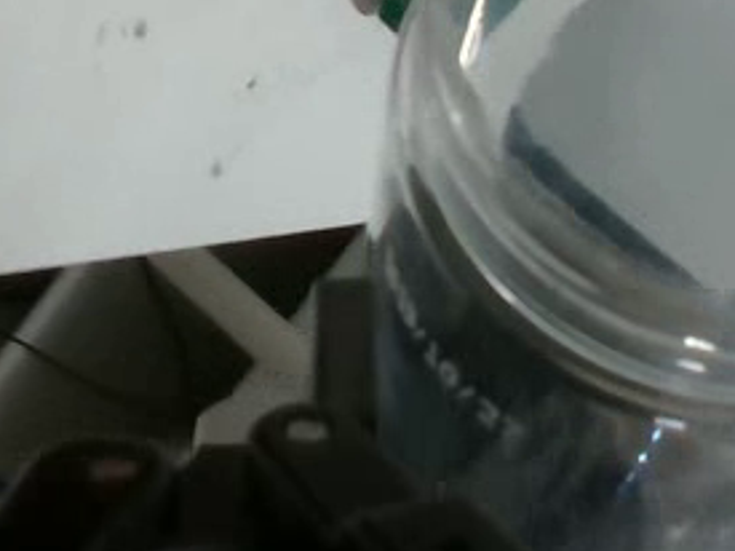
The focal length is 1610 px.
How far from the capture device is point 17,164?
51.3cm

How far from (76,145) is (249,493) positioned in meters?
0.40

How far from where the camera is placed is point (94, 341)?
143.7 cm

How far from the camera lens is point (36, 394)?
145.1 centimetres

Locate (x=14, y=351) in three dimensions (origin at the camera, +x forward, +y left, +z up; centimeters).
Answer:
(141.7, 30.7, -6.6)

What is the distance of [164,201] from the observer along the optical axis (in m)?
0.62

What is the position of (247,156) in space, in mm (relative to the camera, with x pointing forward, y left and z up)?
(649, 49, 48)

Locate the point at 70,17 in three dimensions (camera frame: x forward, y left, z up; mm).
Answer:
(475, 88, 76)

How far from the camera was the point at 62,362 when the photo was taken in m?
1.44

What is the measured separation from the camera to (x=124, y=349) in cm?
145.3

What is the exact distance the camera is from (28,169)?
521 millimetres

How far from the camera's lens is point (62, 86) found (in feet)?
1.64

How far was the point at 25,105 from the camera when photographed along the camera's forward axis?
492 millimetres

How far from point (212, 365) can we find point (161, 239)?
0.79m
